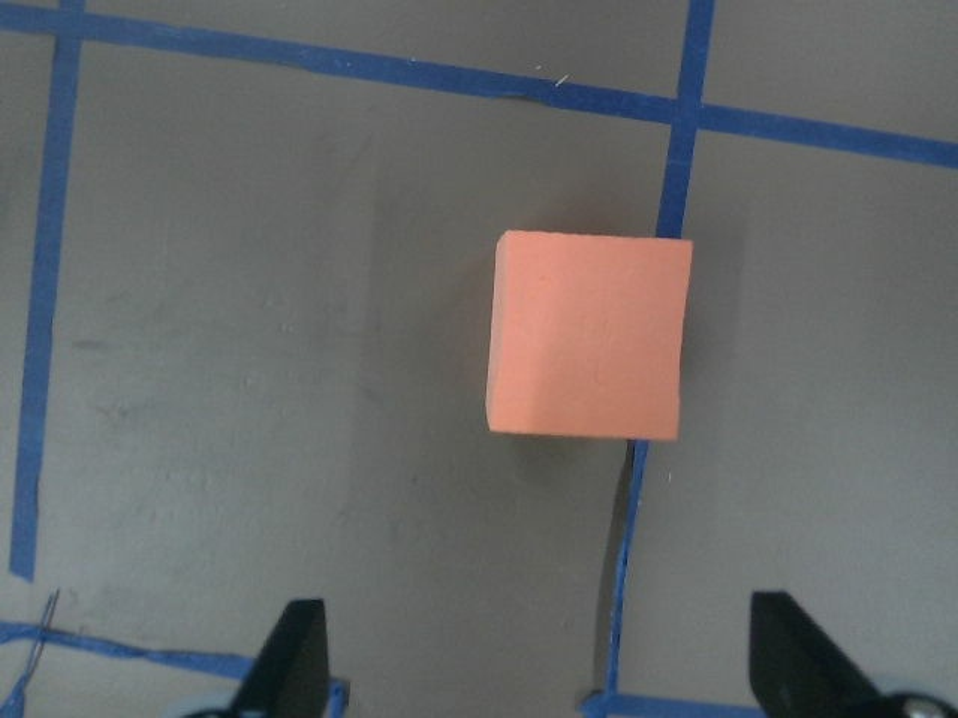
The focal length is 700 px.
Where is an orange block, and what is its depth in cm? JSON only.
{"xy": [587, 307], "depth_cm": 21.4}
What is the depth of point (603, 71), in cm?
26.3
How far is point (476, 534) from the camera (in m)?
0.279
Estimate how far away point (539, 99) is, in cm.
26.3
